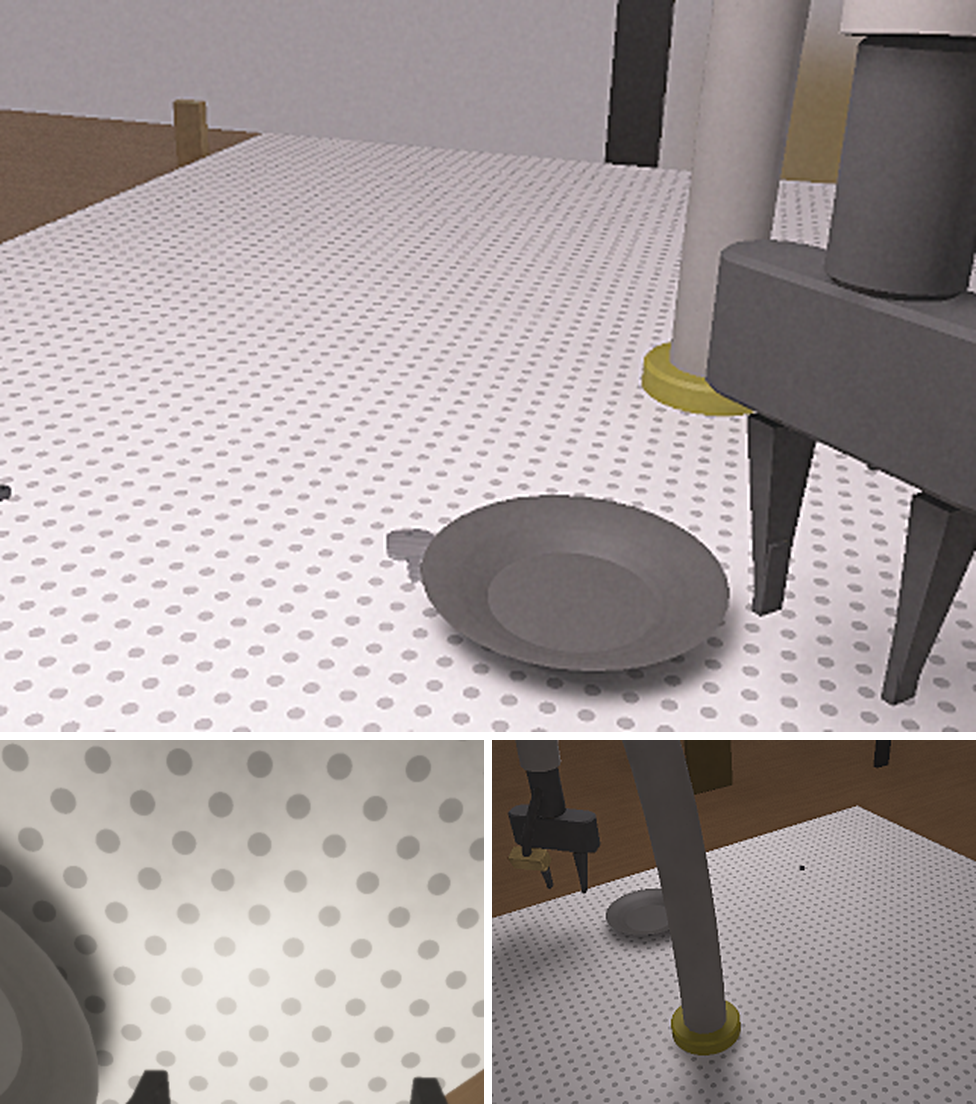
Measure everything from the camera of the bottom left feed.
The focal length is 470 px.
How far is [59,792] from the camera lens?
0.475 ft

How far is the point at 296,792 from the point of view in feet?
0.458

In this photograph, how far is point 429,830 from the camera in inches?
5.53

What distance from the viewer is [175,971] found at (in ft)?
0.536

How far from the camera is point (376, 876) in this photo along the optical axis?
147 mm

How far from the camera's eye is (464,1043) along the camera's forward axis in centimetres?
16.7

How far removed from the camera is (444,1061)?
170 mm

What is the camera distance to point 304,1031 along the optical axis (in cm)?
16.9

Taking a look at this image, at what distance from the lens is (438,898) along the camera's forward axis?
0.148 m
